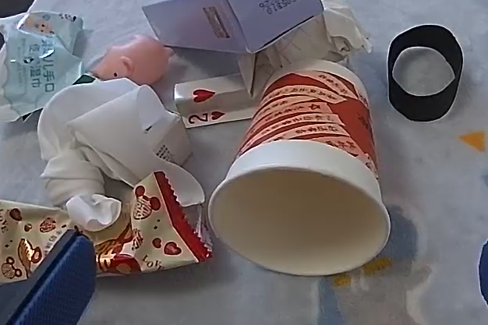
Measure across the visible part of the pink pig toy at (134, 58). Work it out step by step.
Actual size ≈ 4.2 cm
Edges: (103, 55), (170, 63)
Apparent size = √((170 - 103)² + (63 - 55)²) = 67 px
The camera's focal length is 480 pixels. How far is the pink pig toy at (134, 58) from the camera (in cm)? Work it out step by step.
Distance = focal length · actual size / apparent size = 480 · 4.2 / 67 = 30.1 cm
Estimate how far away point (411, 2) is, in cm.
33.8
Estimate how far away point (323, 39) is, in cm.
23.4
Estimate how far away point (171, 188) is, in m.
0.216
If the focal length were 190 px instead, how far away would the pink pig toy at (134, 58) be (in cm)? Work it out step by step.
Distance = focal length · actual size / apparent size = 190 · 4.2 / 67 = 11.9 cm
